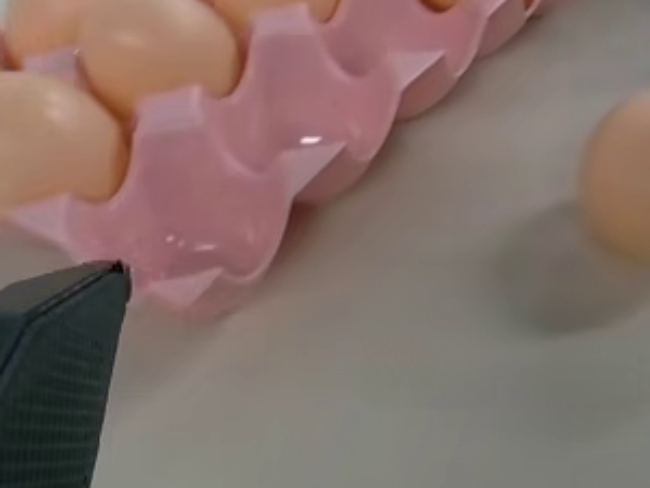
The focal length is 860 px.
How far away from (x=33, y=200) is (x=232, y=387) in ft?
0.19

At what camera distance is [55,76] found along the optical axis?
209 millimetres

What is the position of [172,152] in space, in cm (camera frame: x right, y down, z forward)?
(-3.4, -2.0, 19.2)

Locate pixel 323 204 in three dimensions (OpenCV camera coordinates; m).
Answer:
(0.000, -0.010, 0.225)

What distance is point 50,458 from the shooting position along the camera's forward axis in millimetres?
78

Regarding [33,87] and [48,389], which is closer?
[48,389]

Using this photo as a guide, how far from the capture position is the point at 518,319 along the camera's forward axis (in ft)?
0.61

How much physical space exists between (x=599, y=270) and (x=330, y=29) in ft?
0.31

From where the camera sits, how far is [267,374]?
182 millimetres

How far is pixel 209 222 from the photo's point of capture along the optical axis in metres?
0.19

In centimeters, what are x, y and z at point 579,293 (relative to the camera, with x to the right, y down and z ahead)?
(5.7, 1.1, 19.0)

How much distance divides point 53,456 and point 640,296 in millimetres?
145

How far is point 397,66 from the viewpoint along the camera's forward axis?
21.0 cm

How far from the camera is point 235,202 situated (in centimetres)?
19.2

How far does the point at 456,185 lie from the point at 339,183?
42mm

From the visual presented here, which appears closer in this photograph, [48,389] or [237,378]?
[48,389]

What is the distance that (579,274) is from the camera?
0.637ft

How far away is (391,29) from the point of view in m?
0.22

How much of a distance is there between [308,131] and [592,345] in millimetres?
83

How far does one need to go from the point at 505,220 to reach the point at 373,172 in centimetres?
4.0
